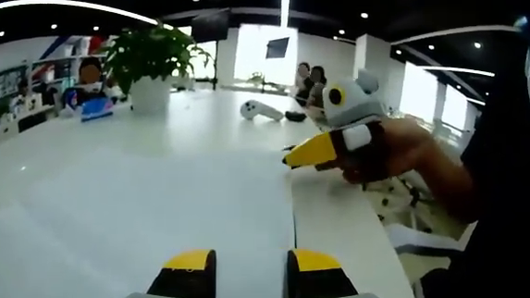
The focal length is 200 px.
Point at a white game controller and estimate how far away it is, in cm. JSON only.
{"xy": [252, 107], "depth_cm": 56.3}
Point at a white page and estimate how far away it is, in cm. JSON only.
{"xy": [96, 229], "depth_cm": 13.0}
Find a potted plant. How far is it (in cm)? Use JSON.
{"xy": [143, 58], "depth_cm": 45.4}
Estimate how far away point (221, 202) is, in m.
0.191
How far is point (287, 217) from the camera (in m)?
0.178
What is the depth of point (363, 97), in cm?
20.6
